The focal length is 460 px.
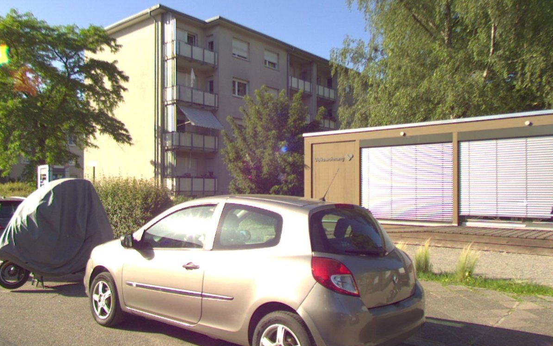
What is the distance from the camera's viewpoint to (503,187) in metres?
11.8

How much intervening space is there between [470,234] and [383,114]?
9024 mm

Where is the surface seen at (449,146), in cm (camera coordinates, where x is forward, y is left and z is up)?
(1251, -446, 67)

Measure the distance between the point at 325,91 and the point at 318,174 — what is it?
26.7 metres

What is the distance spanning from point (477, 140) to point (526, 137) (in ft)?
3.46

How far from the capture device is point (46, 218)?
677cm

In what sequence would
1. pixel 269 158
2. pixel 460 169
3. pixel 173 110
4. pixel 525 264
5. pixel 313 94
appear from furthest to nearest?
pixel 313 94 > pixel 173 110 > pixel 269 158 > pixel 460 169 > pixel 525 264

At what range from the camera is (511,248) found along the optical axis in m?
9.69

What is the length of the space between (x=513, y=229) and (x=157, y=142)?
2093 cm

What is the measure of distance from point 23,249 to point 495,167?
1063 centimetres

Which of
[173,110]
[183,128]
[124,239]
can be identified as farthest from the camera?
[183,128]

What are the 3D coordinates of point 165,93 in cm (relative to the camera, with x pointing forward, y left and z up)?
(2739, 674, 466)

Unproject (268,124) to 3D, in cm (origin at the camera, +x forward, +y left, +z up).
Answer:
(1675, 33, 172)

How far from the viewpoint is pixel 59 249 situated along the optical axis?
23.0ft

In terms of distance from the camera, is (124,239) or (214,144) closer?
(124,239)

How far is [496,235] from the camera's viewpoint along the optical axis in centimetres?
989

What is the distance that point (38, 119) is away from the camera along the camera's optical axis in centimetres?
2083

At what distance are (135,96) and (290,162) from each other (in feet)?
56.4

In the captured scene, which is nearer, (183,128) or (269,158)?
(269,158)

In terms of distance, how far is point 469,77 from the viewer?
630 inches

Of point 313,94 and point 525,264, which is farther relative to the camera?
point 313,94

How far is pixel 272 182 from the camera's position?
643 inches

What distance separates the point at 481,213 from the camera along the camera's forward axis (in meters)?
12.0
